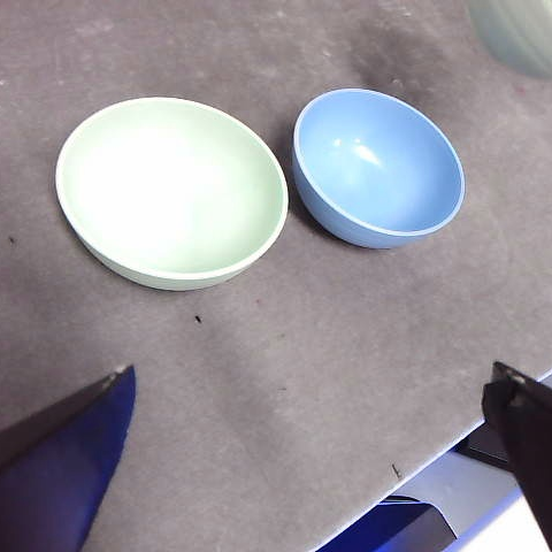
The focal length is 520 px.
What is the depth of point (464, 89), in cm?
56.3
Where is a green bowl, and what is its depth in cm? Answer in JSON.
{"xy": [173, 190], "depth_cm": 38.1}
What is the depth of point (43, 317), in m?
0.32
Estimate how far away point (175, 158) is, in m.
0.38
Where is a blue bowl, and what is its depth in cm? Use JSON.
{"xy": [377, 171], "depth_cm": 45.0}
